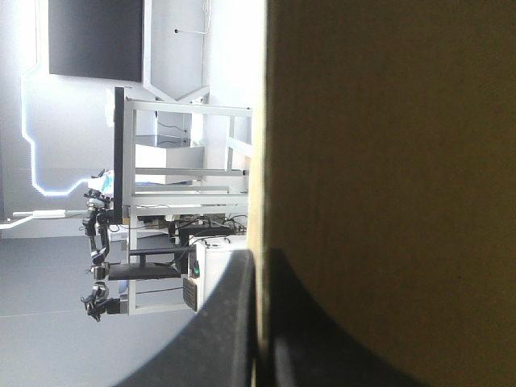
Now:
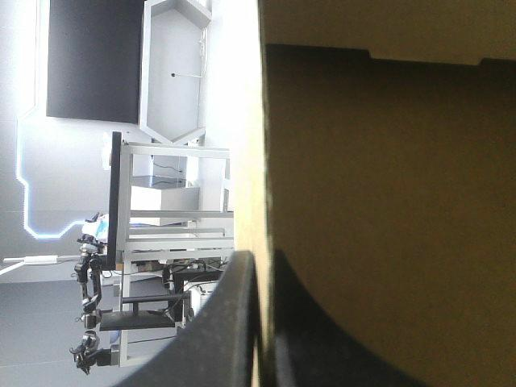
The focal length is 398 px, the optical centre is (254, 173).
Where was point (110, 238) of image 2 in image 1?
[115, 193]
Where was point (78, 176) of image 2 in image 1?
[83, 135]
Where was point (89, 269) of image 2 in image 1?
[97, 223]
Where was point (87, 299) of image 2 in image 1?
[95, 252]
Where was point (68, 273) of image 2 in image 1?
[76, 227]
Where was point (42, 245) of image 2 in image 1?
[50, 201]
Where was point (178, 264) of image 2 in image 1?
[184, 220]
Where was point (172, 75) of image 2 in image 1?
[175, 31]
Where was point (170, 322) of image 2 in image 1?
[176, 273]
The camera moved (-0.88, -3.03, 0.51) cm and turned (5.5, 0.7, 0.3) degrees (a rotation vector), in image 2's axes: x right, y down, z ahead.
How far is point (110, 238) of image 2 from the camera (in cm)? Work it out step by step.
Match in image 1: (115, 193)
Lens distortion: small
With the camera's turn undone = (115, 193) rotated by (-5.5, -0.7, -0.3) degrees = (108, 233)
Disparity in y = 233 − 238 = -5 px, too small to triangulate
Depth by eye ≈ 233.6 cm
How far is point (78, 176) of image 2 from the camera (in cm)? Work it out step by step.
Match in image 1: (83, 135)
Lens distortion: small
With the camera's turn undone = (83, 135) rotated by (-5.5, -0.7, -0.3) degrees = (78, 174)
Disparity in y = 174 − 176 = -2 px, too small to triangulate
Depth by eye ≈ 492.6 cm
